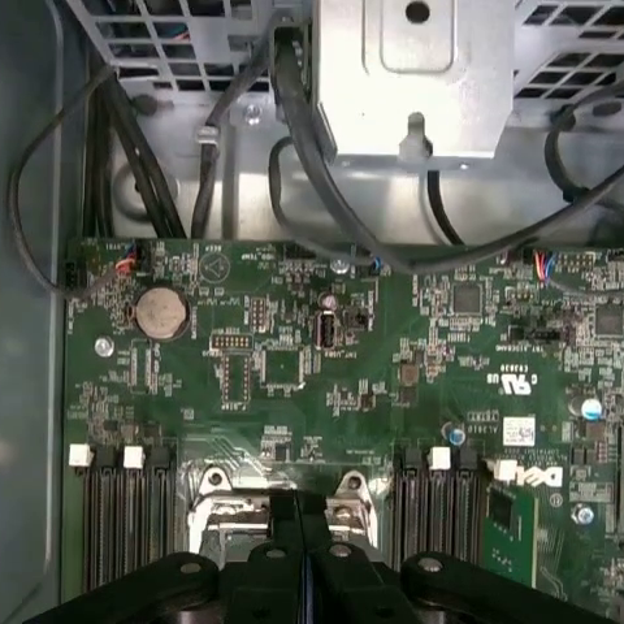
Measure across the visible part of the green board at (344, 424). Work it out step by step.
Physical size ≈ 22.4 cm
Edges: (65, 417), (619, 432)
Apparent size = √((619 − 65)² + (432 − 417)²) = 554 px
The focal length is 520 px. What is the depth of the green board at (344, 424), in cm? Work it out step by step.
Depth = focal length × physical size / apparent size = 520 × 22.4 / 554 = 21.0 cm
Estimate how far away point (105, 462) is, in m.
0.191
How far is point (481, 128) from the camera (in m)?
0.126
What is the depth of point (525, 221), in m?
0.221
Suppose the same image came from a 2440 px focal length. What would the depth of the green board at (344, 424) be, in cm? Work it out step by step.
Depth = focal length × physical size / apparent size = 2440 × 22.4 / 554 = 98.7 cm
